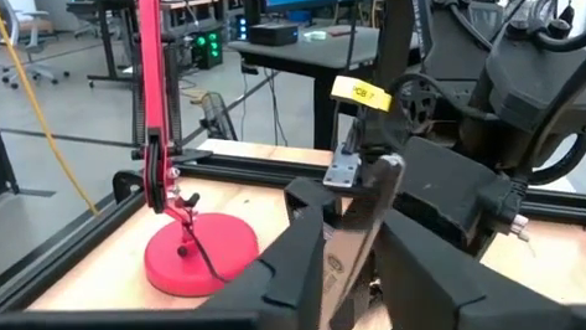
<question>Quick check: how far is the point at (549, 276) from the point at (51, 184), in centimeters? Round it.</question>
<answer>Close to 280 cm.</answer>
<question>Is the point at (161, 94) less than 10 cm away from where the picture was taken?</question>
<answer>no</answer>
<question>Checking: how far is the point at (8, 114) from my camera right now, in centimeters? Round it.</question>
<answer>About 379 cm.</answer>
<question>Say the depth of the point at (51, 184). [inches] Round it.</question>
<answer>102 in, roughly.</answer>
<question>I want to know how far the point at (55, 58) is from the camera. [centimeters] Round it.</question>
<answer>That's 532 cm.</answer>
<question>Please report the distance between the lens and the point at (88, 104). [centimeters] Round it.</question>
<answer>Somewhere near 403 cm.</answer>
